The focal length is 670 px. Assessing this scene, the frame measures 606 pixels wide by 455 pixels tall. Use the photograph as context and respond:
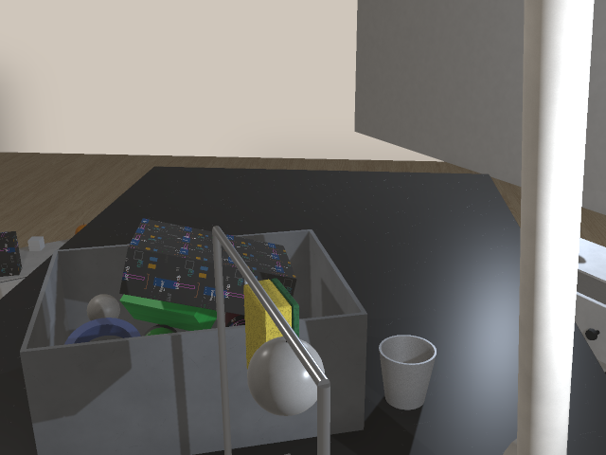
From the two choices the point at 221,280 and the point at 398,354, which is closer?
the point at 221,280

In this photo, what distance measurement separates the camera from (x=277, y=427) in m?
0.842

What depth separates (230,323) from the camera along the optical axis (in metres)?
0.924

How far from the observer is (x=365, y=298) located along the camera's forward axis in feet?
4.037

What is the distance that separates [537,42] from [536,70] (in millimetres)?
19

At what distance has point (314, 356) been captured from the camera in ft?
1.564

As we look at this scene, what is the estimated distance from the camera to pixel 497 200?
1.764 metres

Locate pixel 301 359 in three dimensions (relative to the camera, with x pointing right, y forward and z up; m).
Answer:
(-0.001, 0.437, -0.087)

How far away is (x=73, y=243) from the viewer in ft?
4.894

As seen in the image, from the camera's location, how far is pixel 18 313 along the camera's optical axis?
3.872 ft

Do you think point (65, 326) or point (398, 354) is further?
point (65, 326)

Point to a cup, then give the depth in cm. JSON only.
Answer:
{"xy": [406, 376], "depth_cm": 88.4}

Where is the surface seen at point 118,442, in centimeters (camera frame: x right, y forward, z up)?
(-22.1, 79.9, -25.7)

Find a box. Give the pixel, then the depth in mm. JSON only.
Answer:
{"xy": [189, 266], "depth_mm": 822}

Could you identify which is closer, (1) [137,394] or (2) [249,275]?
(2) [249,275]

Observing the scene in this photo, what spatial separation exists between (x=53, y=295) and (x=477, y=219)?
3.432 ft

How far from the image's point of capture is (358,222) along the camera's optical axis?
1.611m

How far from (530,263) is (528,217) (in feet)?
0.126

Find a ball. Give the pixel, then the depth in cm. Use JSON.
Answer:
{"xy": [281, 378], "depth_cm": 46.0}

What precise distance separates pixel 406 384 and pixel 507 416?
0.476 ft
